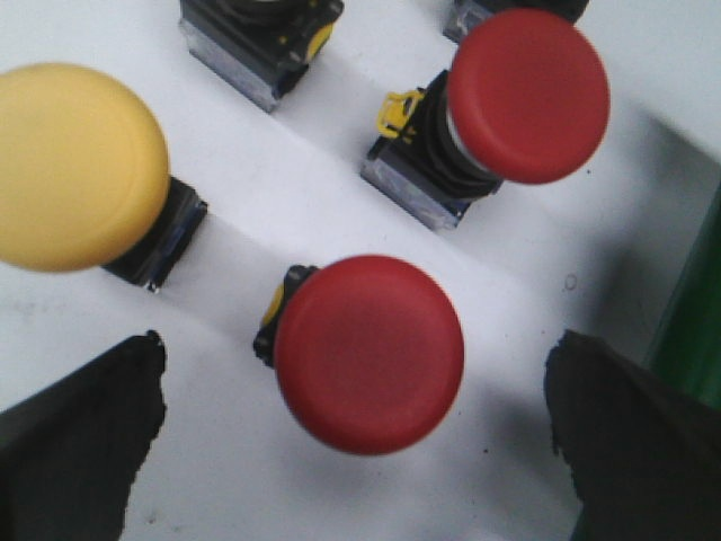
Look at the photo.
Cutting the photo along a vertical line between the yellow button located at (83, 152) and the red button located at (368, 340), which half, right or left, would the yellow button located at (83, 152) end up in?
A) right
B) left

B) left

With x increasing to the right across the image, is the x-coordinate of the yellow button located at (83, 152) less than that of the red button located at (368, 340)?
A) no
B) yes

B) yes

